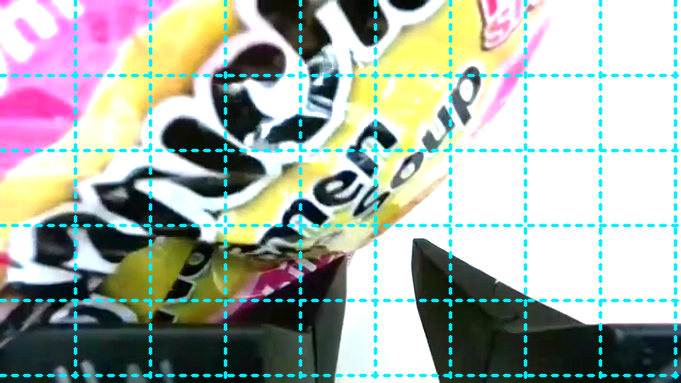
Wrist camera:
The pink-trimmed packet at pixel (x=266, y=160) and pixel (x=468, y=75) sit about four centimetres from each other.
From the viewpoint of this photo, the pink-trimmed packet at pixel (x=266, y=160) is five centimetres away.
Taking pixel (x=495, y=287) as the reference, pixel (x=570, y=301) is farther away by six centimetres.
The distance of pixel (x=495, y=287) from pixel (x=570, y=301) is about nine centimetres.
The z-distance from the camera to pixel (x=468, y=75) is six centimetres.
